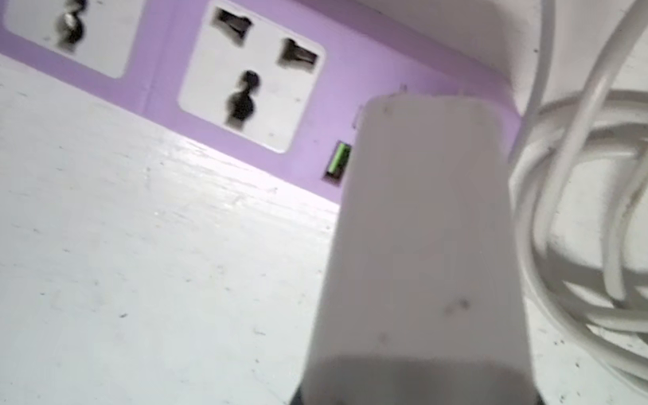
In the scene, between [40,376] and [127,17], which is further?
[40,376]

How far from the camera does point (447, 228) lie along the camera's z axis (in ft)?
0.252

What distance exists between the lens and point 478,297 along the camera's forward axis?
0.228 feet

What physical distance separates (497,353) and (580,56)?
0.127m

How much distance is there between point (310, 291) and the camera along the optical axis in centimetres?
22.2

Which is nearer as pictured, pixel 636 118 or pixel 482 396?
pixel 482 396

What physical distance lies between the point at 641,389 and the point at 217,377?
16.7 cm

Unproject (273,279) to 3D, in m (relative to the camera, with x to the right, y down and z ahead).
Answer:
(-0.017, 0.026, 0.223)

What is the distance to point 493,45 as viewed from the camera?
0.162 metres

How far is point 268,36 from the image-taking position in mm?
146

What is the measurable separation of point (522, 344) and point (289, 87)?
0.339 feet

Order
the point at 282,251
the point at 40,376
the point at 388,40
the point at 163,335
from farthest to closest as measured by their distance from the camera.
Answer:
1. the point at 40,376
2. the point at 163,335
3. the point at 282,251
4. the point at 388,40

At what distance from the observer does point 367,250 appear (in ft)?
0.251

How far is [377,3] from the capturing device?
0.537ft

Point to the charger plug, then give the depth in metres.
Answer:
(432, 263), 0.073 metres

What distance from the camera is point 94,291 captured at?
0.240 m

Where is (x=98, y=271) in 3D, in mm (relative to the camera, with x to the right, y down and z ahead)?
(-84, 22, 235)

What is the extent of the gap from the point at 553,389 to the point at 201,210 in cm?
15.6
